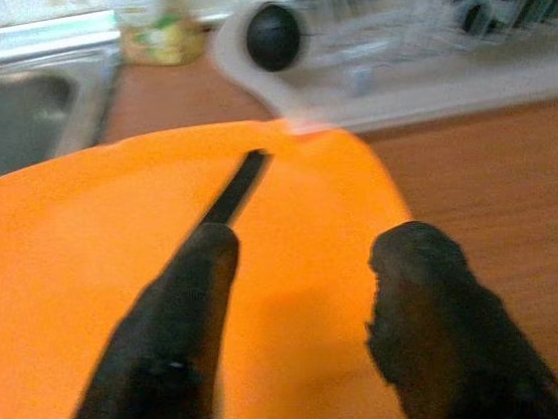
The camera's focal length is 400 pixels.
Query: Pixel x=464, y=27 vs pixel x=153, y=156: is the first one farther from the camera?
A) No
B) Yes
Result: B) Yes
Query: Which of pixel x=443, y=185 and pixel x=190, y=276 is the camera farther from?
A) pixel x=190, y=276
B) pixel x=443, y=185
Result: B) pixel x=443, y=185
Query: What is the distance between the camera and pixel x=165, y=286?
A) 15.2 cm
B) 7.3 cm
C) 3.5 cm
D) 1.7 cm
Result: B) 7.3 cm
Query: pixel x=465, y=133 further from lens than pixel x=296, y=62
A) Yes
B) No
Result: B) No
Query: Calculate the distance from pixel x=153, y=156 to pixel x=190, y=276.
A) 7.0 cm
B) 18.4 cm
C) 11.4 cm
D) 4.3 cm
Result: B) 18.4 cm
